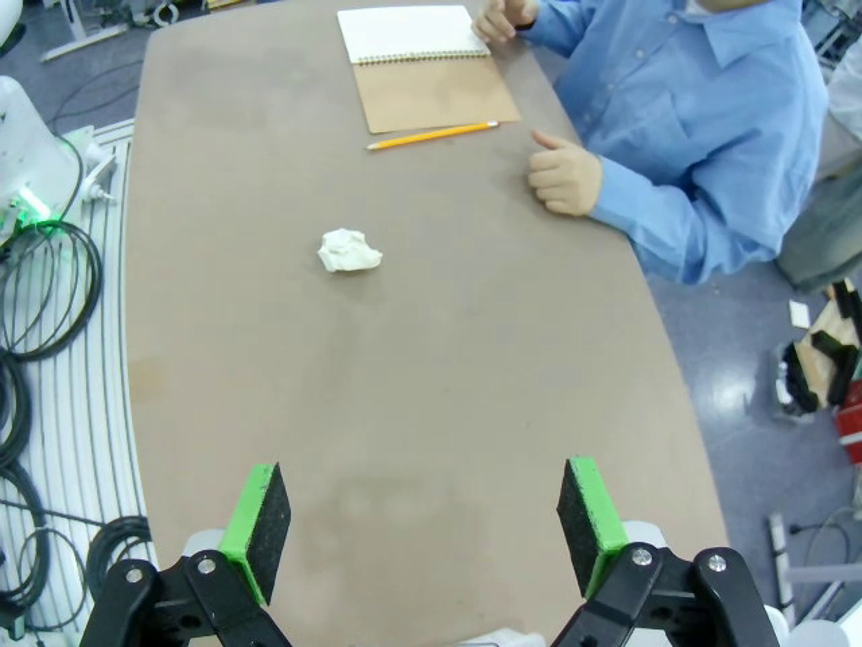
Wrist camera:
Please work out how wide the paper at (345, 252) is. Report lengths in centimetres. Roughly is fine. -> 6 cm wide.
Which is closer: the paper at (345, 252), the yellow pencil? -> The paper sits closer.
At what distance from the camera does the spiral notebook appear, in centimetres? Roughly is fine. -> Roughly 62 cm.
